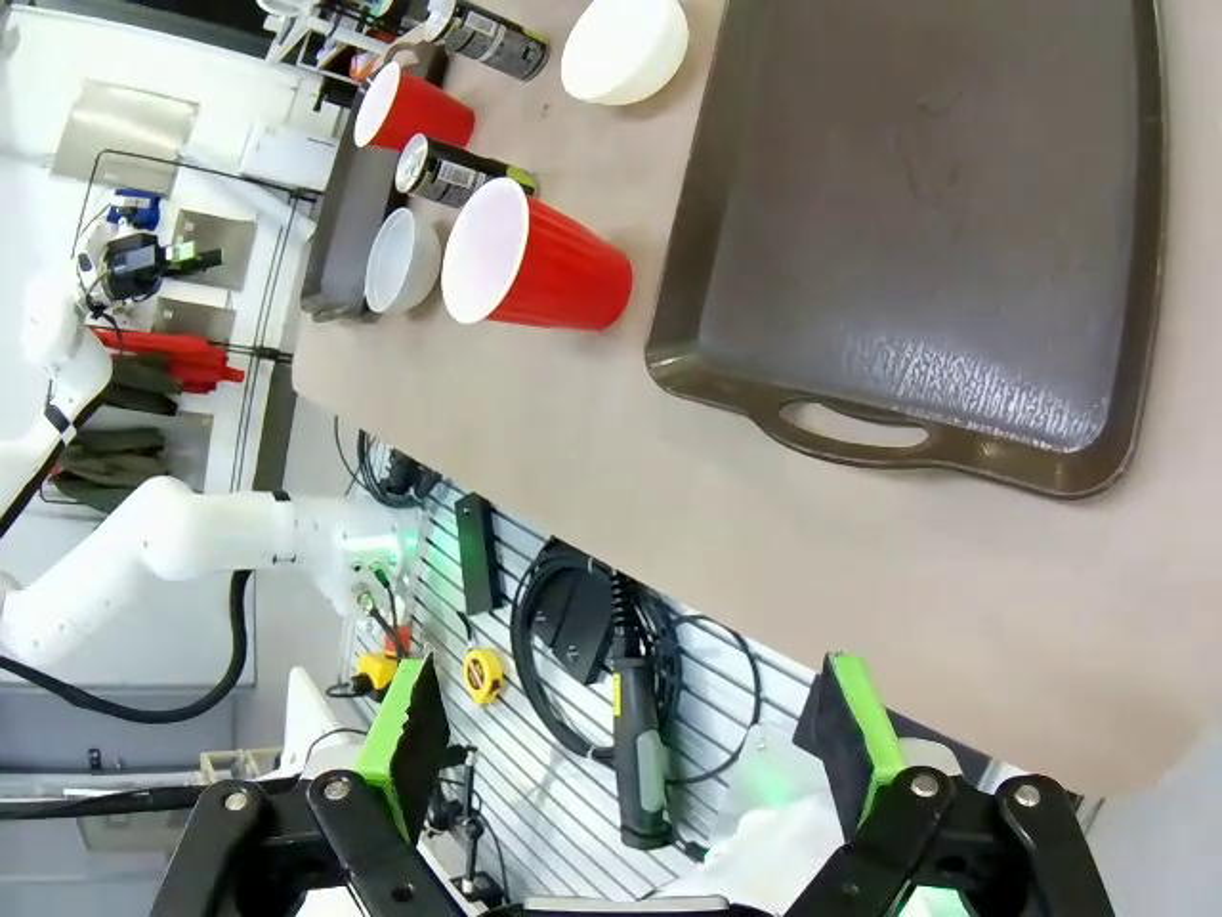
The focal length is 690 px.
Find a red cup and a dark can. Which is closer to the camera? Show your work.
Red cup: at (524, 266), depth ≈ 40.3 cm
Dark can: at (443, 172), depth ≈ 51.1 cm
Compare the depths: 40.3 < 51.1
Answer: red cup
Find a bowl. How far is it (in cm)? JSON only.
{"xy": [405, 256], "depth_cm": 69.2}
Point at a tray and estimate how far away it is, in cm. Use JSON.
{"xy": [919, 234], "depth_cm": 32.2}
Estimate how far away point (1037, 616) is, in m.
0.271
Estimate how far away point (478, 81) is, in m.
0.686
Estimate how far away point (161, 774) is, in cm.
408.8
